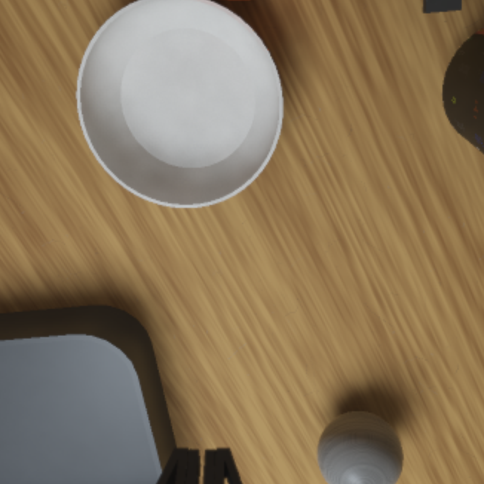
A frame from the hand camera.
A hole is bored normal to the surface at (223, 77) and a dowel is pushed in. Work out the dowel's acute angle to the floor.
90 deg
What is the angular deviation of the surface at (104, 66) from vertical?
35 deg
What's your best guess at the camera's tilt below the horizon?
68 deg
